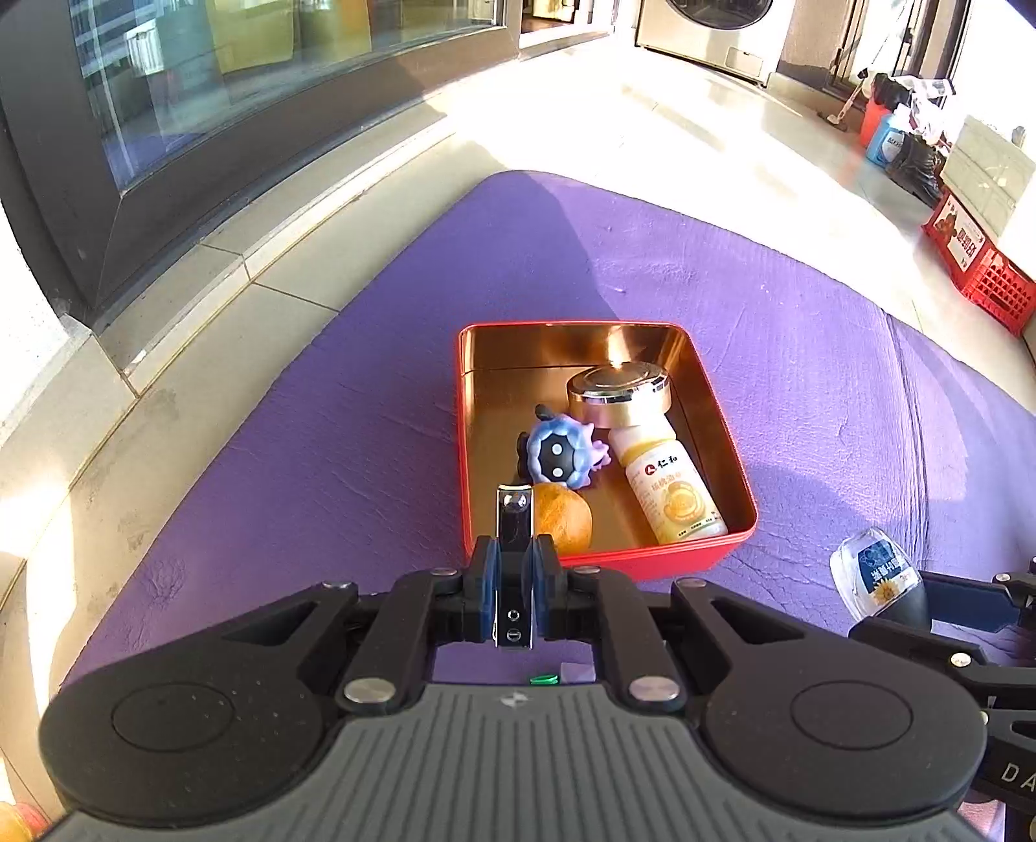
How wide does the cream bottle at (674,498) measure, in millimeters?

around 42 mm

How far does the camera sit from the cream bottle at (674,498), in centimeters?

around 28.5 cm

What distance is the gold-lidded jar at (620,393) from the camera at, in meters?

around 0.307 m

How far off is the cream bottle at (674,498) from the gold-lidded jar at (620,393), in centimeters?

around 7.5 cm

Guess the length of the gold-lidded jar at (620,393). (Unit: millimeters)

around 69 mm

